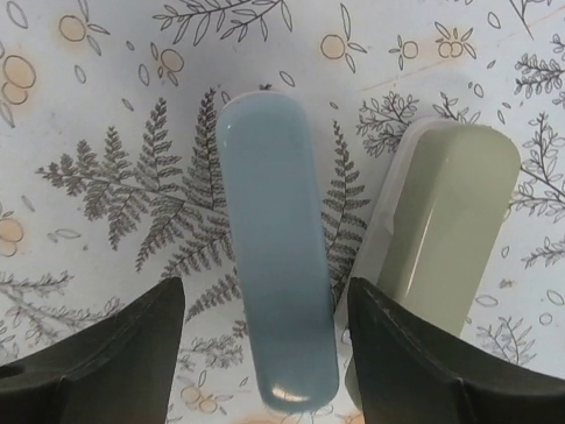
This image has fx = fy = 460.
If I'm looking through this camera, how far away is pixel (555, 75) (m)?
That's 0.172 m.

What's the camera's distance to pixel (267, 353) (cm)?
Estimated at 14.5 cm.

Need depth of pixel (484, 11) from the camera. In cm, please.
Its depth is about 16.2 cm.

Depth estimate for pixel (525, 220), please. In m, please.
0.191 m, roughly.

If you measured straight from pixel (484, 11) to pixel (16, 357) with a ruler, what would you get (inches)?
Best guess: 9.0 in.

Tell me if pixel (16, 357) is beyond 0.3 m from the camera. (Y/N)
N

